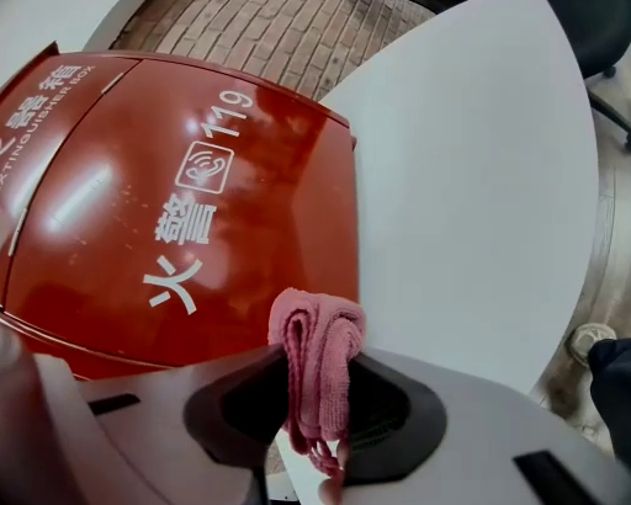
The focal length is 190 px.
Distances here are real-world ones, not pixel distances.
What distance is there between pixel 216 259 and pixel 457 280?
6.73 inches

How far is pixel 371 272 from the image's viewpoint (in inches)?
7.42

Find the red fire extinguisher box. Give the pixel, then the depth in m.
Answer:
(174, 213), 0.109 m

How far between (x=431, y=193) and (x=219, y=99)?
0.226m

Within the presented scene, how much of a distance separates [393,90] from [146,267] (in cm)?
33.7

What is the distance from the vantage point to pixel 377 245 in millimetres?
189

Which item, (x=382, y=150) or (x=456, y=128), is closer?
(x=456, y=128)

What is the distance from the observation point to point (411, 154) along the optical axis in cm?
16.8

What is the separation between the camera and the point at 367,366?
0.234ft

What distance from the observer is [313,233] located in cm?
16.0

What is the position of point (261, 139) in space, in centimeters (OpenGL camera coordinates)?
(-5.1, 10.7, -15.8)

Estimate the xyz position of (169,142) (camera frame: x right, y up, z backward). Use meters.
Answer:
(-0.119, 0.089, -0.115)

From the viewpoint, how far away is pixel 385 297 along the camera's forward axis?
0.547 feet

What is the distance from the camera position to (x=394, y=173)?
18.5cm

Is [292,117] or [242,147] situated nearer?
[242,147]

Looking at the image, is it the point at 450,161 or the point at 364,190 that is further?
the point at 364,190

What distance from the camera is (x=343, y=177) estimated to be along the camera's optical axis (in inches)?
7.82

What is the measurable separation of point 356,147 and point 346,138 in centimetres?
3.6
